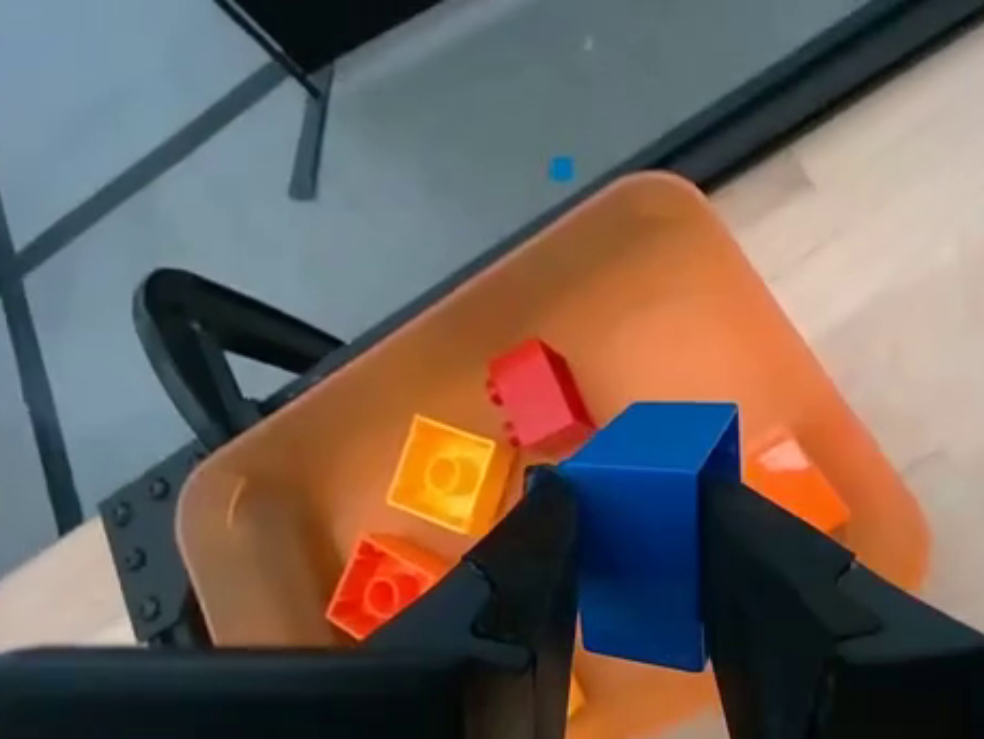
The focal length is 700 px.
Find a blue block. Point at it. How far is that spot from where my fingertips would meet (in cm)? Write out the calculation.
Where the fingertips would meet: pixel (627, 516), depth ≈ 11.0 cm
Blue block: pixel (649, 528), depth ≈ 9.8 cm
Ahead = object depth - fingertip depth = 9.8 - 11.0 = -1.2 cm
Right of the fingertips ≈ 0.2 cm
Down from the fingertips ≈ 0.0 cm
Distance = √(ahead² + right² + down²) = √((-1.2)² + 0.2² + 0.0²) = 1.2 cm
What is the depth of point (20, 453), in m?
1.541
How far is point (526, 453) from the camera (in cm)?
24.3
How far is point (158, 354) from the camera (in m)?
0.252
